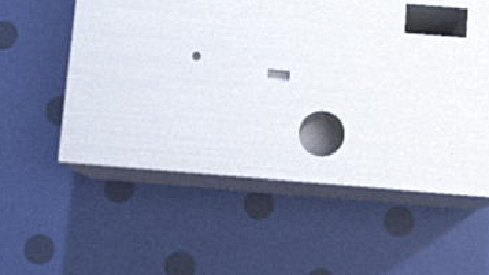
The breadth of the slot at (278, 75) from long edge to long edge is 5 millimeters.
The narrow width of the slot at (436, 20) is 13 millimeters.
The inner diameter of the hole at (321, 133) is 19 millimeters.
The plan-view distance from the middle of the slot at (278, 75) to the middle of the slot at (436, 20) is 69 millimeters.
